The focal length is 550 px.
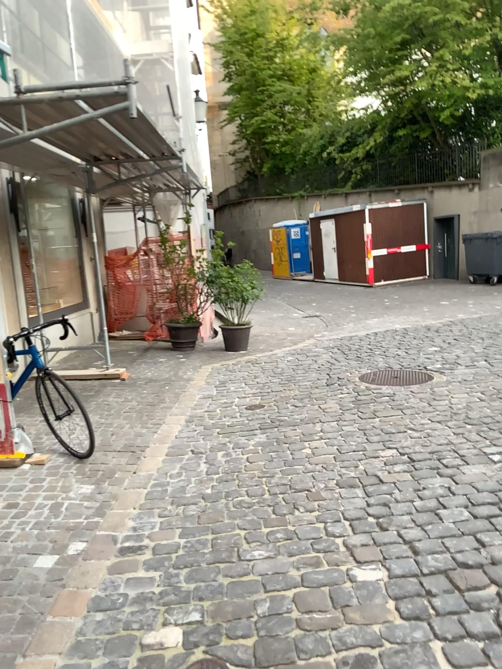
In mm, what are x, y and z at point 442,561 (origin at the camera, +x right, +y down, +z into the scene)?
(829, 1002, 2422)

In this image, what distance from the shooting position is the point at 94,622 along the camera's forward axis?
2.21 m

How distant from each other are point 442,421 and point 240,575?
230 centimetres

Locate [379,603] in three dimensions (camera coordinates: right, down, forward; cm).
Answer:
(50, 107, 219)

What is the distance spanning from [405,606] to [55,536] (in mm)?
1752

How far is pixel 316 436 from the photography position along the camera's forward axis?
4.05 m

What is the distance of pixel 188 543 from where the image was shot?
2.73m

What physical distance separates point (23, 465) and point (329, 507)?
2085mm

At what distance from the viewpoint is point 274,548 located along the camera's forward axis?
2631 millimetres

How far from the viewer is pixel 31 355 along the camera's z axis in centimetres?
383

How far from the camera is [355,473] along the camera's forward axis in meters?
3.38

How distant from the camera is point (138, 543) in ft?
9.04

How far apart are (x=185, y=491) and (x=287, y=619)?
128cm

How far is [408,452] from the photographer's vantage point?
363cm

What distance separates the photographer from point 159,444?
4.09 m

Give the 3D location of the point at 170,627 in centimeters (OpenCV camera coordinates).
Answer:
(-32, 114, 215)
